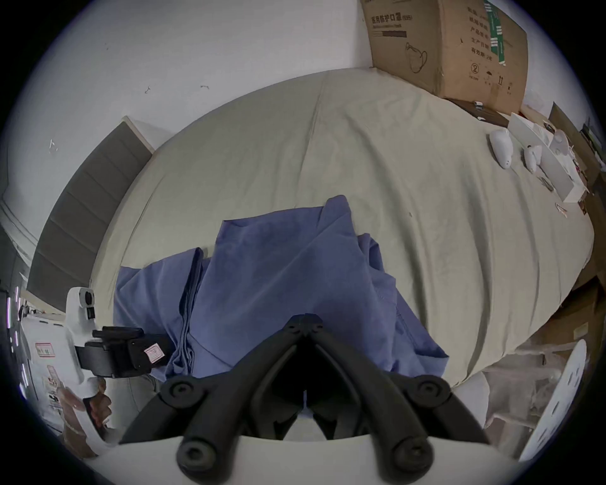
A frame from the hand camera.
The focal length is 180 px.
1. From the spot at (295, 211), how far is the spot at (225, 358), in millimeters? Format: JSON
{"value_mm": 187}
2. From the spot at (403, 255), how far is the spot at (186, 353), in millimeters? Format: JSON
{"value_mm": 279}
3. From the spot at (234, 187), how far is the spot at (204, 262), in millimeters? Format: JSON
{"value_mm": 132}
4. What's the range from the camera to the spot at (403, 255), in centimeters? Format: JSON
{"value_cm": 15.8}
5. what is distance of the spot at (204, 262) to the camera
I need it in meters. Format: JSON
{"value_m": 0.222}
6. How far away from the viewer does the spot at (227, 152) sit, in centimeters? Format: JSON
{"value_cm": 35.5}
